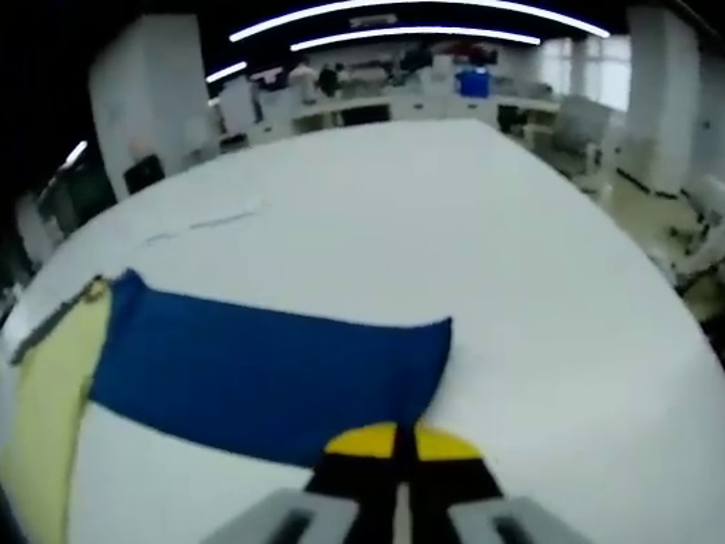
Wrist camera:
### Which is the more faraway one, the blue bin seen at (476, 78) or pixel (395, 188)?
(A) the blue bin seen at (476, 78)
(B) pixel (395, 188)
(A)

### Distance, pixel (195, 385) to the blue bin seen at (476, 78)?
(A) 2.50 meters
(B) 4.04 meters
(A)

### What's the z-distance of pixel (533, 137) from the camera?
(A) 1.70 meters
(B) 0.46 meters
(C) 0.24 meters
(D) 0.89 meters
(A)

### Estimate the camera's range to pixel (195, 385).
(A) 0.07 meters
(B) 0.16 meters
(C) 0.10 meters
(B)

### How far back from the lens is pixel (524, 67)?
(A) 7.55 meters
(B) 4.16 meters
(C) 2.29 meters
(B)

